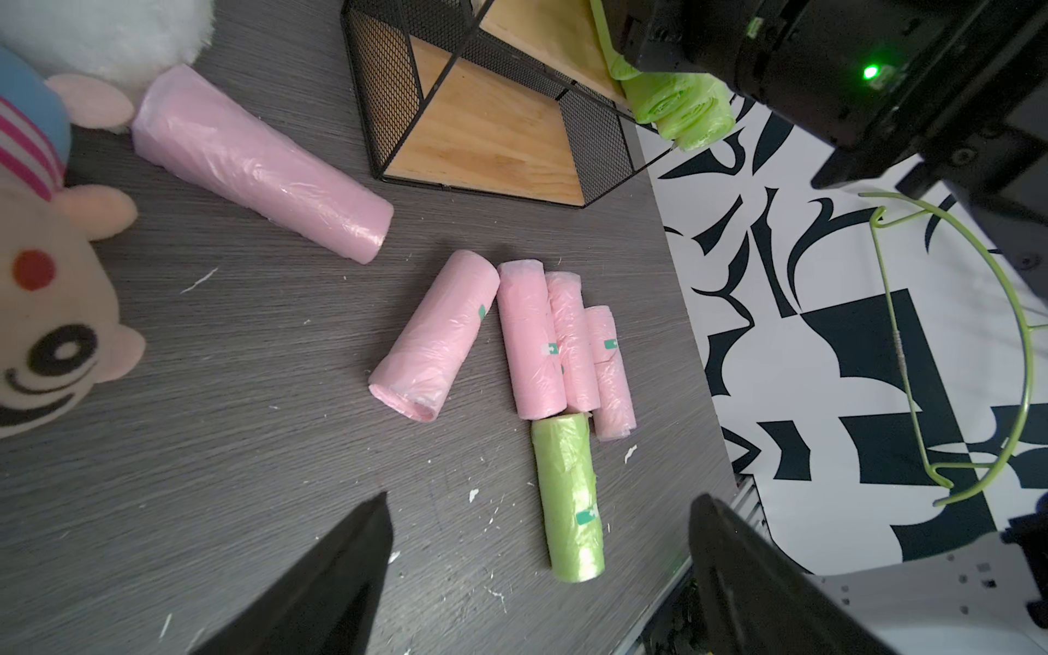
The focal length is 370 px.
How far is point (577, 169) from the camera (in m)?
0.535
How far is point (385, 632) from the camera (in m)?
0.248
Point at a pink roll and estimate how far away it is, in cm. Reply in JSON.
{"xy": [194, 132], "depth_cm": 20.5}
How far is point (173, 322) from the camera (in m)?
0.213
